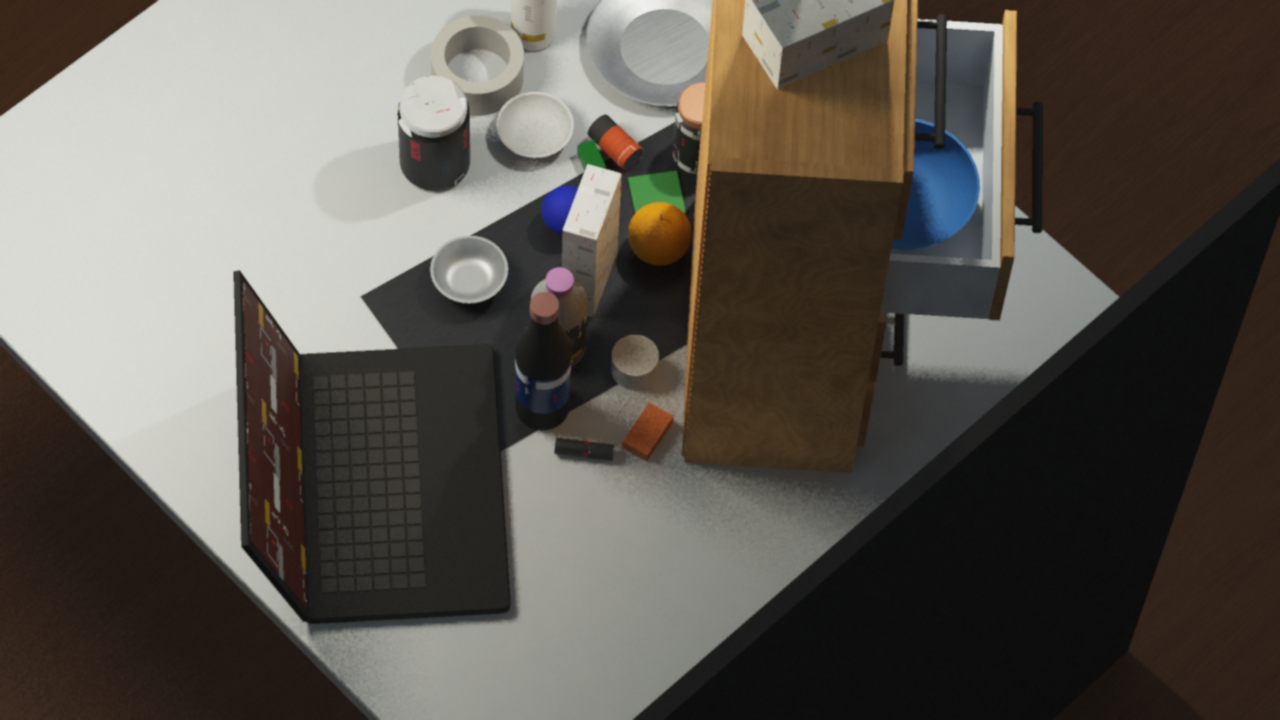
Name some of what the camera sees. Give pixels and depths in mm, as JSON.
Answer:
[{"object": "tile", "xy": [656, 190], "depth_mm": 4375}, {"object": "cylinder", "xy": [634, 362], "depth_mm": 4234}]

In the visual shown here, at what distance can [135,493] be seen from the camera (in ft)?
16.437

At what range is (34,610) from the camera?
492.6 cm

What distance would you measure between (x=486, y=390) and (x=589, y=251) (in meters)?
0.201

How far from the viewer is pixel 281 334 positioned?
4.191 metres

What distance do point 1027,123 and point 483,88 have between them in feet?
3.881

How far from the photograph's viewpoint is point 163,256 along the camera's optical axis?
4320 millimetres

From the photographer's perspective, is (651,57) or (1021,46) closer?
(651,57)

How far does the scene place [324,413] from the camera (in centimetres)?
421.5

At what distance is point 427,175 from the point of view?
4337mm

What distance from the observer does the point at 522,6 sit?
14.392 ft

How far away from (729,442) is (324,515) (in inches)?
17.55

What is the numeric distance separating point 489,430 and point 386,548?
18.1 cm

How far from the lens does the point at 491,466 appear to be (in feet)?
13.752

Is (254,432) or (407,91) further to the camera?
(407,91)

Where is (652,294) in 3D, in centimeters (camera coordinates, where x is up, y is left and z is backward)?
(7.4, -1.4, -431.4)

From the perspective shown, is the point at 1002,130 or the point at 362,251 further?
the point at 362,251

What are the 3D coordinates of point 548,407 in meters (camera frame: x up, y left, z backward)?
(-0.052, 0.100, -4.181)
